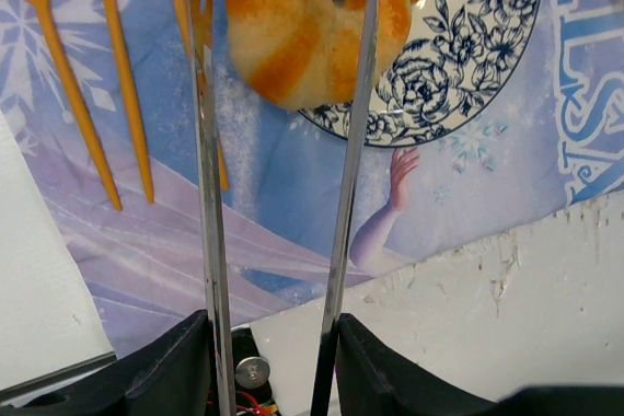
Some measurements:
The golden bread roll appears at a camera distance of 9.1 in.
